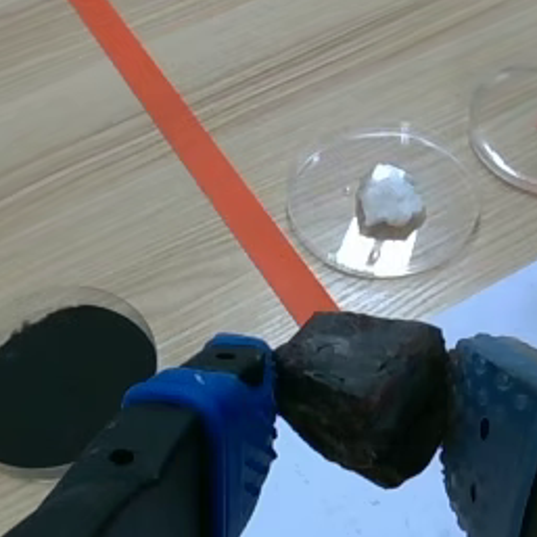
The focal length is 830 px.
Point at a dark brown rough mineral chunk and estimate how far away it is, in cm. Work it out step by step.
Pixel: (360, 381)
Endpoints: (276, 400), (448, 400)
Apparent size = 448 - 276 = 172 px
Physical size ≈ 2.9 cm
Depth = focal length · physical size / apparent size = 830 · 2.9 / 172 = 14.0 cm
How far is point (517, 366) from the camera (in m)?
0.124
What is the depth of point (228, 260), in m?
0.381
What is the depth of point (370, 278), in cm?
37.1
